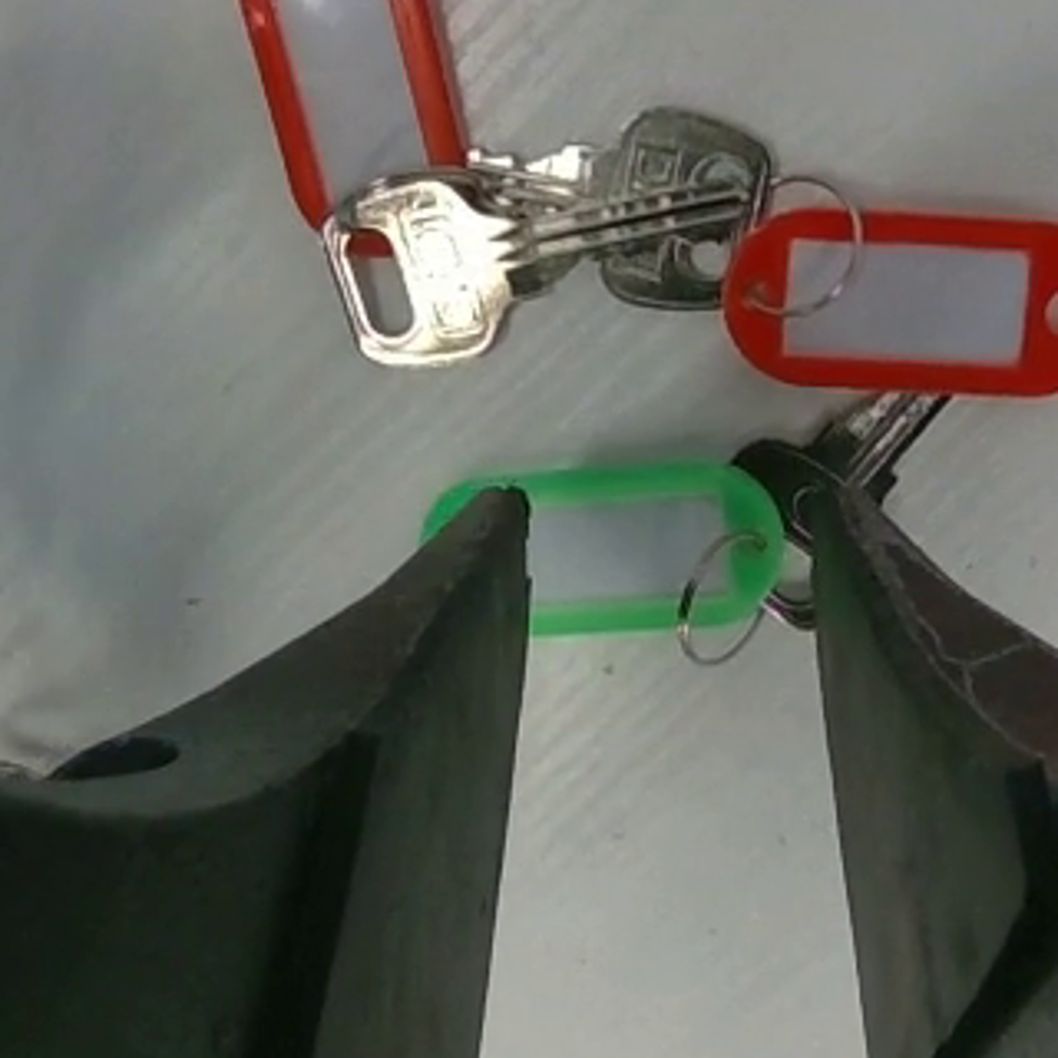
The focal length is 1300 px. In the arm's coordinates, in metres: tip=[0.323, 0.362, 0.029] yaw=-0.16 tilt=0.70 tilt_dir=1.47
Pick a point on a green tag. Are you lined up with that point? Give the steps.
Green tag: at (626, 533)
Going straight down, the gripper lands at: (679, 468)
Gap right in the picture ≈ -0.007 m
Gap up in the picture ≈ -0.010 m
Picture right, in the arm's axes = (cos(yaw), sin(yaw)) = (cos(-0.16), sin(-0.16)) = (0.987, -0.159)
Picture up, in the arm's axes = (-sin(yaw), cos(yaw)) = (0.159, 0.987)
Move = gap right × picture right + gap up × picture up = -0.007 × (0.987, -0.159) + (-0.010) × (0.159, 0.987) = (-0.008, -0.009) m
Target = tip + move = (0.323, 0.362) + (-0.008, -0.009) = (0.315, 0.353) m
Distance to move = √((-0.008)² + (-0.009)²) = 0.012 m
Lined up (within 0.02 m)? 0.012 < 0.02, so yes
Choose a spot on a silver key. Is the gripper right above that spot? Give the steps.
Silver key: at (471, 259)
Going straight down, the gripper lands at: (679, 468)
Gap right in the picture ≈ -0.026 m
Gap up in the picture ≈ 0.026 m
Picture right, in the arm's axes = (cos(yaw), sin(yaw)) = (cos(-0.16), sin(-0.16)) = (0.987, -0.159)
Picture up, in the arm's axes = (-sin(yaw), cos(yaw)) = (0.159, 0.987)
Move = gap right × picture right + gap up × picture up = -0.026 × (0.987, -0.159) + 0.026 × (0.159, 0.987) = (-0.022, 0.030) m
Target = tip + move = (0.323, 0.362) + (-0.022, 0.030) = (0.301, 0.392) m
Distance to move = √((-0.022)² + 0.030²) = 0.037 m
Lined up (within 0.02 m)? 0.037 ≥ 0.02, so no
